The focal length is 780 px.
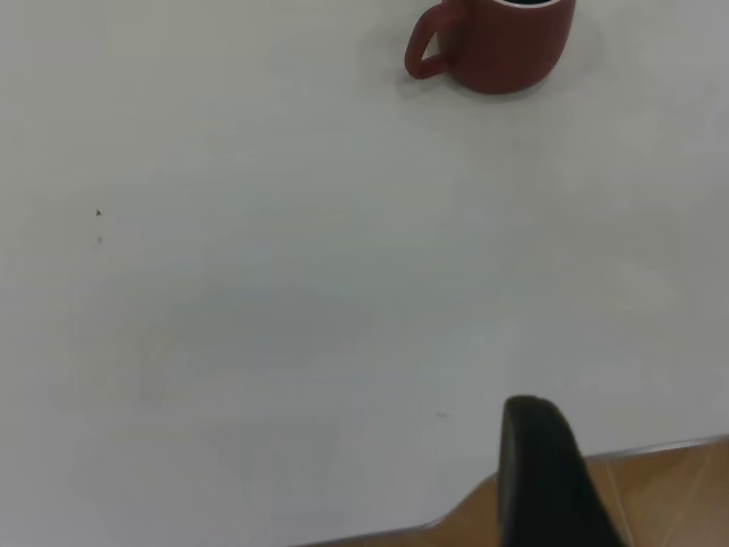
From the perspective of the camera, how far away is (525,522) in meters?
0.089

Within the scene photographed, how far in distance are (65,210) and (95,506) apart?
0.196 m

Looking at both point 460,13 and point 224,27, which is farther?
point 224,27

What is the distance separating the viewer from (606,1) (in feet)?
2.015

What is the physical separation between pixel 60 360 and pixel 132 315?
4.9 centimetres

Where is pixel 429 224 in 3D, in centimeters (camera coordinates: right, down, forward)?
(4.4, -3.3, 52.7)

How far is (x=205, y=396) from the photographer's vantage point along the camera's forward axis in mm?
474

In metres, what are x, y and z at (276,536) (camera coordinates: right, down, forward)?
(-0.050, 0.148, 0.442)

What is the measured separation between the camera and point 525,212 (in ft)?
1.749

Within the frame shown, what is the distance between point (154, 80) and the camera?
0.572 meters

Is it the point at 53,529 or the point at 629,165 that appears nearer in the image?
the point at 53,529

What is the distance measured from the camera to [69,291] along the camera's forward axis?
1.641 feet

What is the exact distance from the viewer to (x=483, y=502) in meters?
0.456

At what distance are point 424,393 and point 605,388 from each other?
110mm

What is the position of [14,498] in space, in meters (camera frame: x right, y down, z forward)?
(-0.198, 0.128, 0.447)

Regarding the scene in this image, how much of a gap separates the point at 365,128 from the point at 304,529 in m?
0.276

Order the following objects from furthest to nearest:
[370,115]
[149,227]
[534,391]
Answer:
[370,115], [149,227], [534,391]

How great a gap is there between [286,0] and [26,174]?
233 mm

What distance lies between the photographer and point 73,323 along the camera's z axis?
49.1cm

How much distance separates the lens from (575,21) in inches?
23.82

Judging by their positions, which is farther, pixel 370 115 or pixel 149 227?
pixel 370 115

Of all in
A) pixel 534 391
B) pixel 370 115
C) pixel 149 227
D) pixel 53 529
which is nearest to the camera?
pixel 53 529

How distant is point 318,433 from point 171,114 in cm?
25.4
